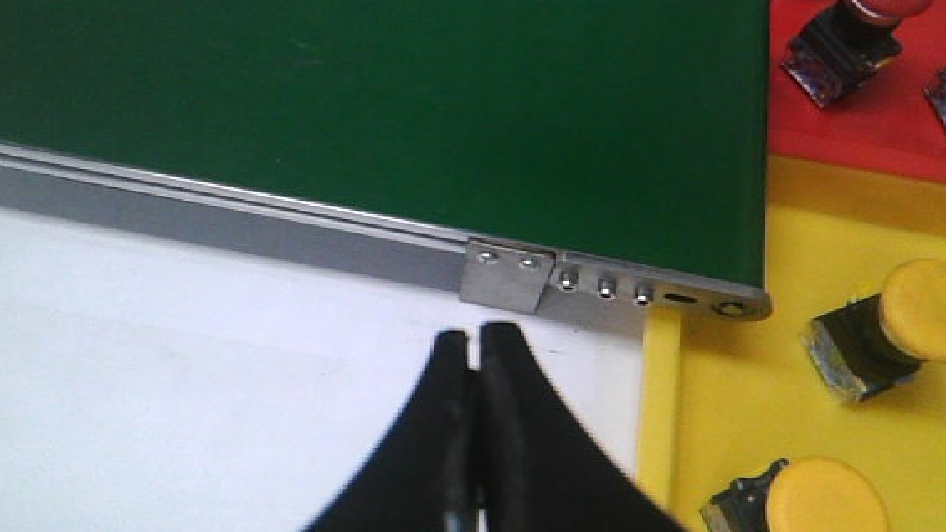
The yellow button at (935, 312) is positioned to the gripper's right.
Distance from the claw tips to the yellow tray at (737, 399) is estimated at 262 mm.
The image puts the yellow button at (935, 312) at a depth of 291 mm.
